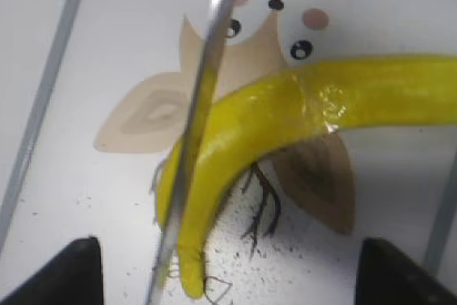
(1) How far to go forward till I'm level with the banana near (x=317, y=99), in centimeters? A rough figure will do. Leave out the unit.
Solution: 13
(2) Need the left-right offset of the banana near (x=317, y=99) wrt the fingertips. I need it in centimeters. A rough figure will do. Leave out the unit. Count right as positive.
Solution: +4
